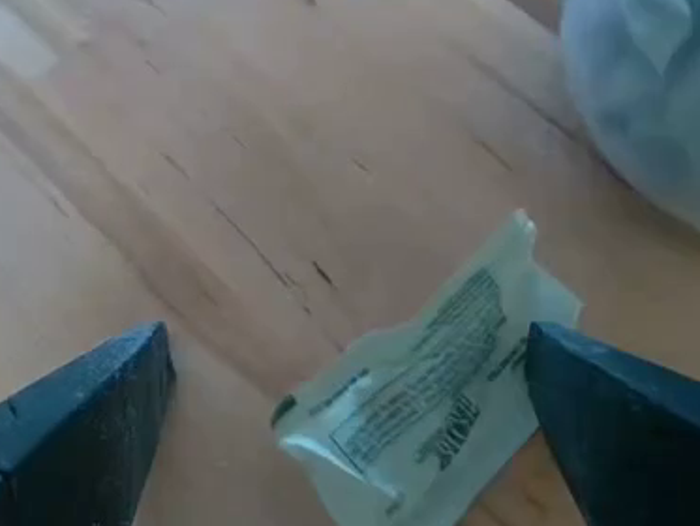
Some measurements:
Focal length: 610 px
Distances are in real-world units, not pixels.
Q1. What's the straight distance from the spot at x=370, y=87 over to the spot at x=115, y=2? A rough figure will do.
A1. 6cm or so.

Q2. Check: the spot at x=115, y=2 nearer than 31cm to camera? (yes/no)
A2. Yes.

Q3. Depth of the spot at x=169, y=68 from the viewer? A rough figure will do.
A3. Maybe 12cm.

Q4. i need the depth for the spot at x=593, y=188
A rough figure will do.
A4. Depth: 12cm.

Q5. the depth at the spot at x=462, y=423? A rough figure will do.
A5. Depth: 11cm.

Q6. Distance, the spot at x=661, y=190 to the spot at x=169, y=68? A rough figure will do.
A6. My estimate is 10cm.

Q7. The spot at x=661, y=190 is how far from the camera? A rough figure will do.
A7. Close to 11cm.

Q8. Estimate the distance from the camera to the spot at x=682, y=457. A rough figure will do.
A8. The spot at x=682, y=457 sits about 7cm away.

